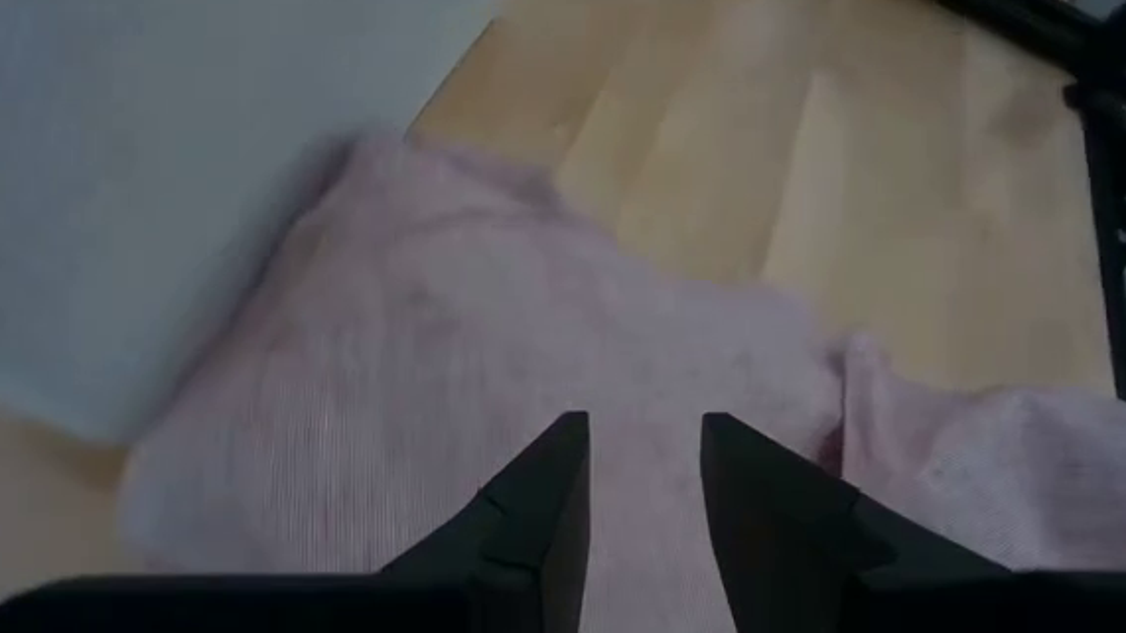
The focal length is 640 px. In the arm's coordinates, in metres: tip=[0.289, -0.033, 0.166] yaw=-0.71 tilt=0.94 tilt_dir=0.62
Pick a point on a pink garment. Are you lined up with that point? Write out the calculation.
Pink garment: at (452, 316)
Where the gripper would land if lowered straight down: (484, 603)
Offset right in the picture ≈ -0.032 m
Offset up in the picture ≈ 0.057 m
Picture right, in the arm's axes = (cos(yaw), sin(yaw)) = (cos(-0.71), sin(-0.71)) = (0.758, -0.652)
Picture up, in the arm's axes = (-sin(yaw), cos(yaw)) = (0.652, 0.758)
Move = offset right * picture right + offset up * picture up = -0.032 * (0.758, -0.652) + 0.057 * (0.652, 0.758) = (0.013, 0.064) m
Target = tip + move = (0.289, -0.033) + (0.013, 0.064) = (0.302, 0.031) m
Length of the move = sqrt(0.013^2 + 0.064^2) = 0.065 m
Lined up (within 0.02 m)? 0.065 >= 0.02, so no
